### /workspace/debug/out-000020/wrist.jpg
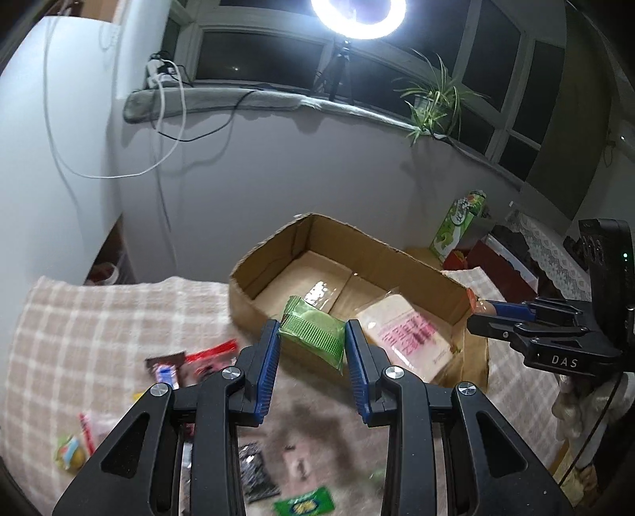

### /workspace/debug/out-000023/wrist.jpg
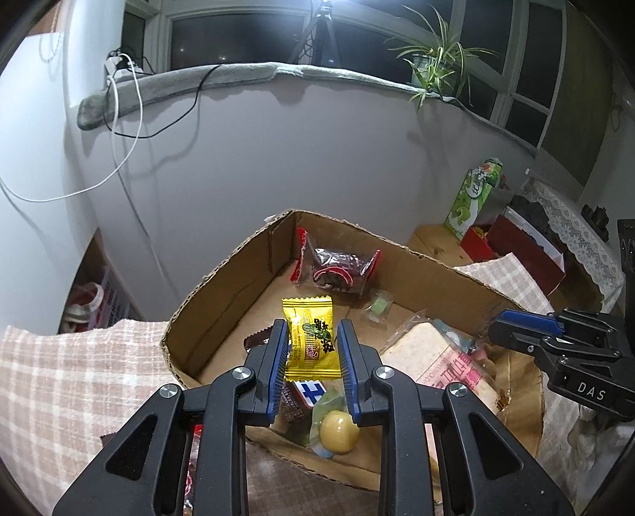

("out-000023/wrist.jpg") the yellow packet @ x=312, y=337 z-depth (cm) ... 11.4
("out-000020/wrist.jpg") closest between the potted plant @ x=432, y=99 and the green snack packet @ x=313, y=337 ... green snack packet
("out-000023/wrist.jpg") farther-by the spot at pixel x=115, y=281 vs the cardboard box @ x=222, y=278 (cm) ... 38.9
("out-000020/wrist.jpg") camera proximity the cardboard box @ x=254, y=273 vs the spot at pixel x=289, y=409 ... spot at pixel x=289, y=409
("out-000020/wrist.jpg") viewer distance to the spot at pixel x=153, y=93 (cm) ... 35.8
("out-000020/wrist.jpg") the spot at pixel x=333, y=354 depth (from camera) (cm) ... 11.0
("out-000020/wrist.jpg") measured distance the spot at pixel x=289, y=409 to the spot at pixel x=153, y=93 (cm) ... 63.4
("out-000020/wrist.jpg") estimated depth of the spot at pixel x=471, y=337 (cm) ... 23.9
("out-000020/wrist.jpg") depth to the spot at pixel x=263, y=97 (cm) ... 44.8
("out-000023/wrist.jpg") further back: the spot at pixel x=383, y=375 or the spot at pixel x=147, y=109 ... spot at pixel x=147, y=109
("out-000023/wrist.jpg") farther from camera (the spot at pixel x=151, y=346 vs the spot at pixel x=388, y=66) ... spot at pixel x=388, y=66
